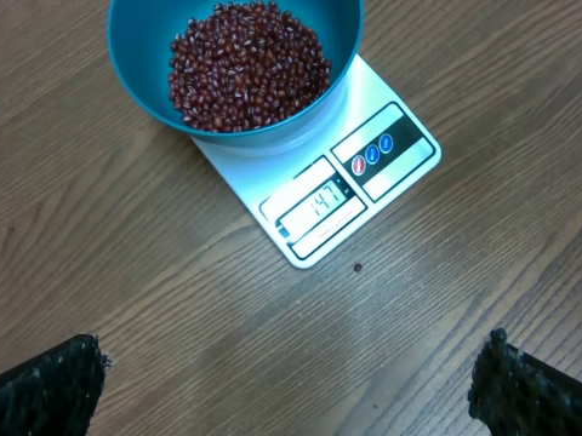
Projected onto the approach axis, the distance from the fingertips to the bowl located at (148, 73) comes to 0.233 metres.
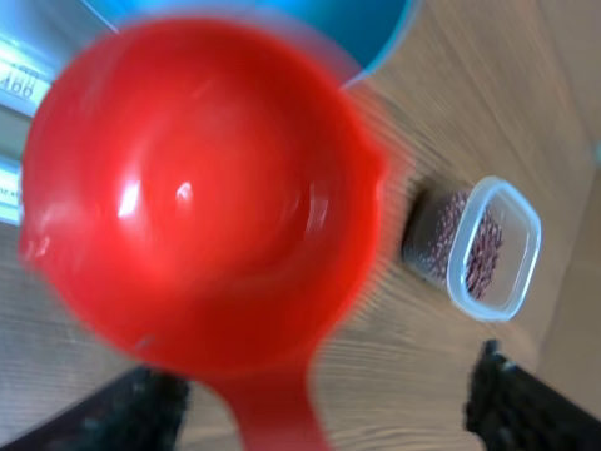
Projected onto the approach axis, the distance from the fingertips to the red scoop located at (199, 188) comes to 0.014 metres.
